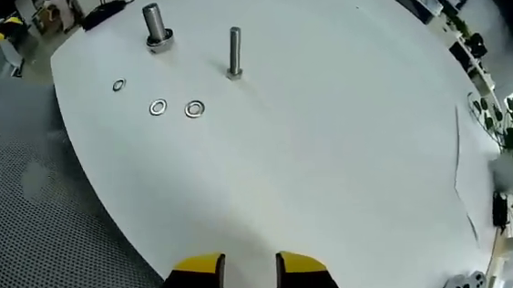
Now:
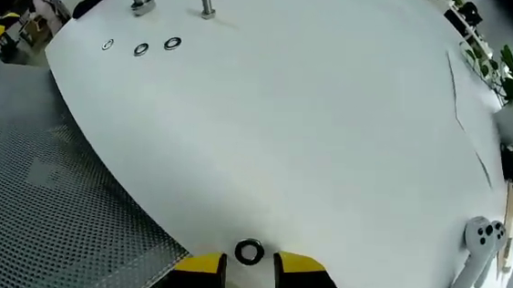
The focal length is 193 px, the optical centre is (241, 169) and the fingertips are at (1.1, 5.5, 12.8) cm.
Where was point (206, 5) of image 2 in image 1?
[234, 64]
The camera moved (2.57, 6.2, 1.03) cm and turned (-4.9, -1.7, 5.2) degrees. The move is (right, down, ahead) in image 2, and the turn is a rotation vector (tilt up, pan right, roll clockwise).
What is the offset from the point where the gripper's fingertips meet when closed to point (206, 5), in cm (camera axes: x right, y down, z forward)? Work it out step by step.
Same point in image 1: (234, 64)
Lens distortion: too large to triangulate
Estimated depth ≈ 15.3 cm
Right of the camera ≈ -3.9 cm
Down from the camera ≈ -18.1 cm
From the fingertips = (right, down, depth) - fingertips = (-3.9, -18.1, 15.3) - (1.1, 5.5, 12.8) = (-5.0, -23.6, 2.5) cm
Would the fingertips close on that exact spot? no
